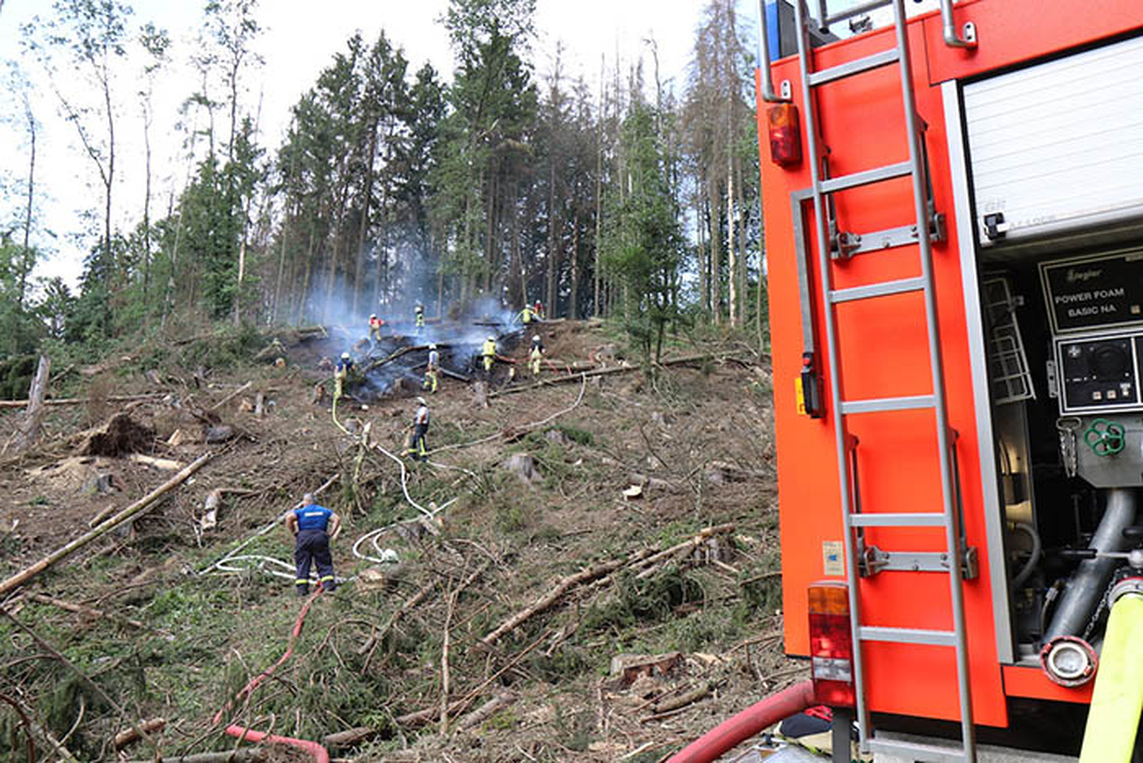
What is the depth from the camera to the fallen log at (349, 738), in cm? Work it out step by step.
Edge pixels: (323, 745), (377, 731)
True size across the view: about 39.0 cm
Size in pixels = sqrt((377 - 323)^2 + (745 - 731)^2) = 56 px
Focal length: about 750 px
Distance from the camera = focal length * true size / size in pixels = 750 * 39.0 / 56 = 522.3 cm
